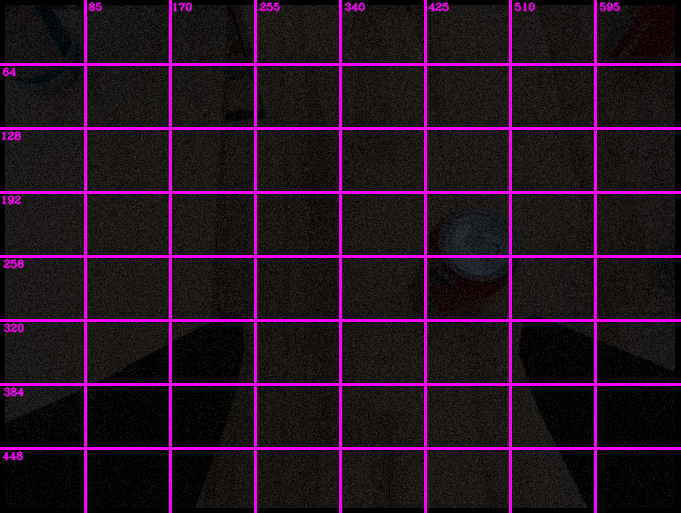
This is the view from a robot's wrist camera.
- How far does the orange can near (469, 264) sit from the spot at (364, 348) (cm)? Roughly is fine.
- Somewhere around 14cm.
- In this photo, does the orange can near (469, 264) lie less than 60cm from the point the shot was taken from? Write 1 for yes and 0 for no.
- 1
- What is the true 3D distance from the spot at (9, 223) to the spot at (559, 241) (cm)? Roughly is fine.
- I get 45cm.
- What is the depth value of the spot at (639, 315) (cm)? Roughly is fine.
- The camera is 41cm from the spot at (639, 315).
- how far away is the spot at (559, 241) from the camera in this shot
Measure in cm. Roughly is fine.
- Depth: 44cm.
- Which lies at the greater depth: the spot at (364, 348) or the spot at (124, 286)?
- The spot at (364, 348) is the farther one.
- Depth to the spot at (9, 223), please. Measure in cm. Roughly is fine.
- I'd say 30cm.
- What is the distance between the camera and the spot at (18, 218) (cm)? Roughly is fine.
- That's 30cm.
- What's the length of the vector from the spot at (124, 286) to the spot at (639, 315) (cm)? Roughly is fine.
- Looks like 43cm.
